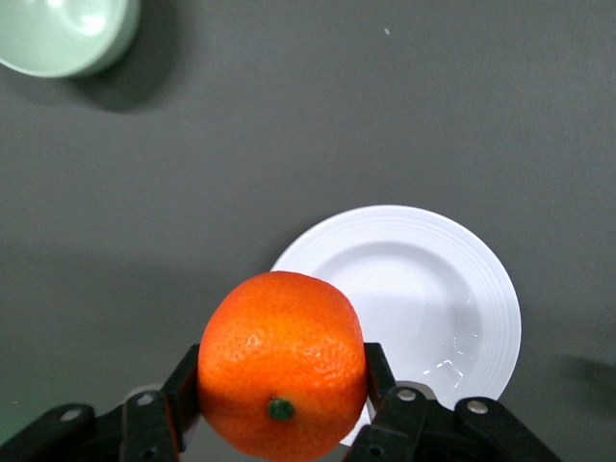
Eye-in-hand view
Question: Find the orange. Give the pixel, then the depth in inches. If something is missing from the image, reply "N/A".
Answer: (281, 363), 4.7 in

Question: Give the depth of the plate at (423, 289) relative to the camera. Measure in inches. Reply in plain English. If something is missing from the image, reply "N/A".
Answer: About 13.1 in from the camera.

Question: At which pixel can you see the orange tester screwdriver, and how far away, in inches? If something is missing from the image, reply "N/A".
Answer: N/A

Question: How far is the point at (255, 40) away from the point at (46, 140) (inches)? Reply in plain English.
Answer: Just about 8.4 in.

